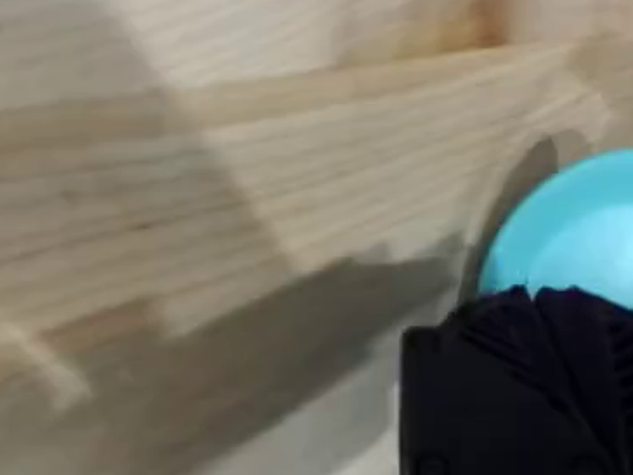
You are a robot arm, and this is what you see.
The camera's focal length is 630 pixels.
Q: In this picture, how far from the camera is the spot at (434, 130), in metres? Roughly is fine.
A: 0.18 metres.
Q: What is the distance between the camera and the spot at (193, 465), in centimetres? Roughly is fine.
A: 16 centimetres.
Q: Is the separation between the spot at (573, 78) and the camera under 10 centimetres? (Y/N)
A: N.
